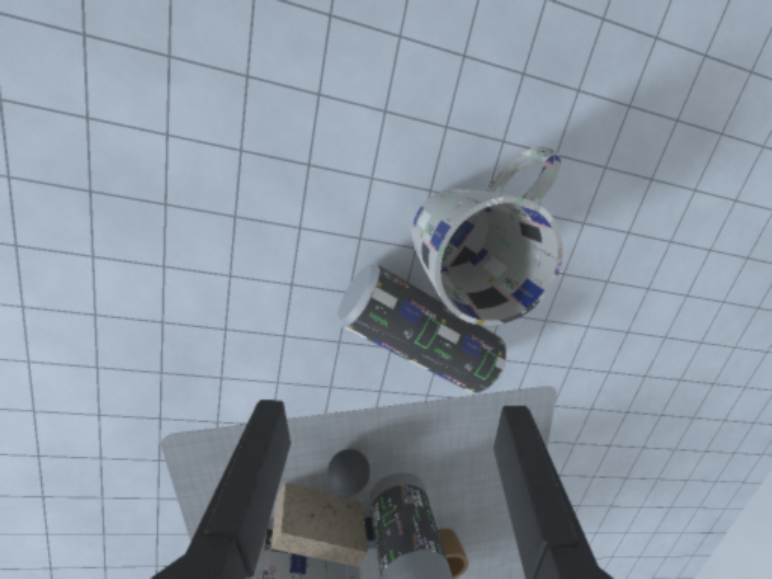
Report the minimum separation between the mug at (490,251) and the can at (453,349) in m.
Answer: 0.014 m
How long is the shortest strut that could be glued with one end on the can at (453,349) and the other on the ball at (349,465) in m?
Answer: 0.110 m
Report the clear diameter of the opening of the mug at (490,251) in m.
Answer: 0.073 m
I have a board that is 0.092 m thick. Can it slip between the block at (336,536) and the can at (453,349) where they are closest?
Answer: yep
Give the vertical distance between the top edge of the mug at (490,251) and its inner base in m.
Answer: 0.087 m
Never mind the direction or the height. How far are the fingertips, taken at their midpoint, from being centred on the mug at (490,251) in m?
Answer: 0.085 m
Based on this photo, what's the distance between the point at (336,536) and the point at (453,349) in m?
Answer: 0.214 m
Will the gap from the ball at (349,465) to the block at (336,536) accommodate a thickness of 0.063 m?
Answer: nope
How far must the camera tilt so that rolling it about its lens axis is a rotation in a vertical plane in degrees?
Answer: 66°
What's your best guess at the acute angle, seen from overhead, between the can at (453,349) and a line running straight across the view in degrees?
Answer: 34°
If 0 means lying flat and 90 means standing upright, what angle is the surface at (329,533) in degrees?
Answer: 90°
